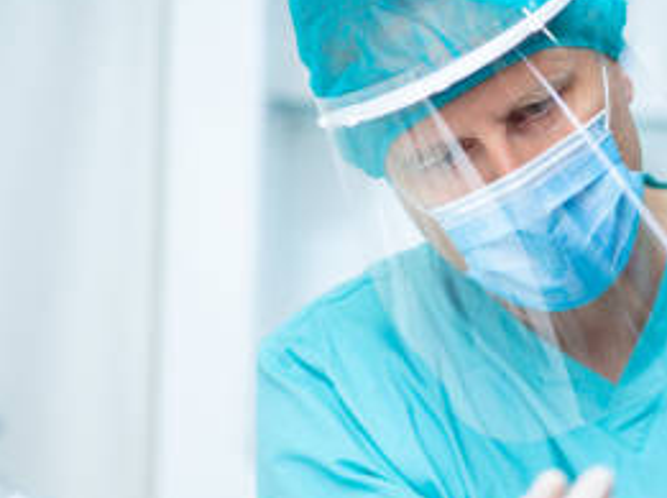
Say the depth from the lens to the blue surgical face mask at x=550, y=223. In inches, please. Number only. 59.6
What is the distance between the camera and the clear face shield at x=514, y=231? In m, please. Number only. 1.511
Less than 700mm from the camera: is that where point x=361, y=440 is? No.
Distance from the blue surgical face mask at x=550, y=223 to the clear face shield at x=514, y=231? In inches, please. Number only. 0.9
